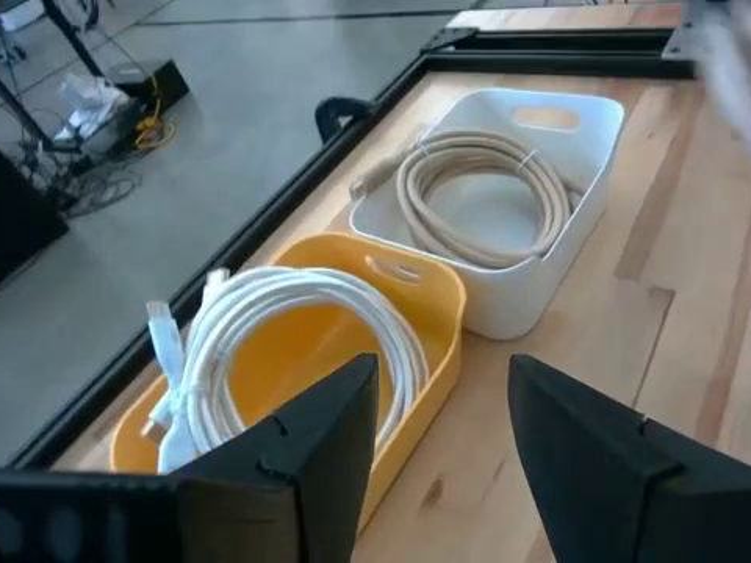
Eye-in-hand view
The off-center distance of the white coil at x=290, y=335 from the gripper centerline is 8.1 cm to the left.
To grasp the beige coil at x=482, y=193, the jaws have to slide right.
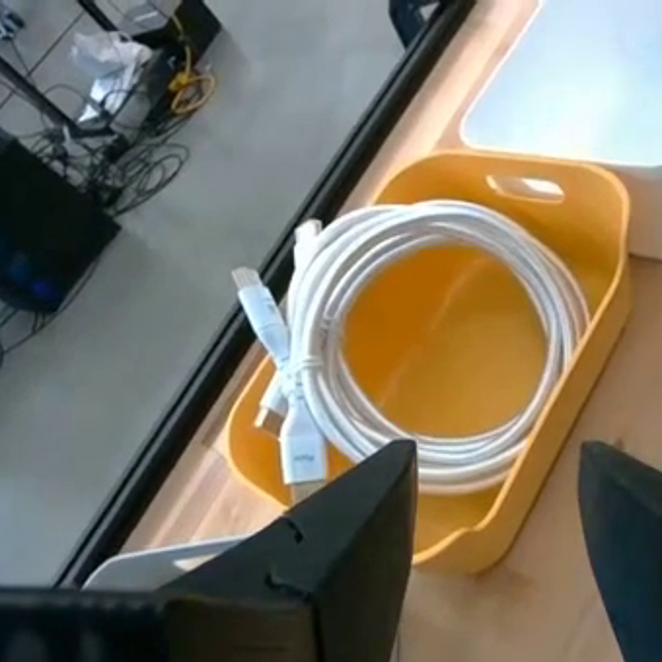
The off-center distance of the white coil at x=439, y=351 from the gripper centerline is 0.2 cm to the left.
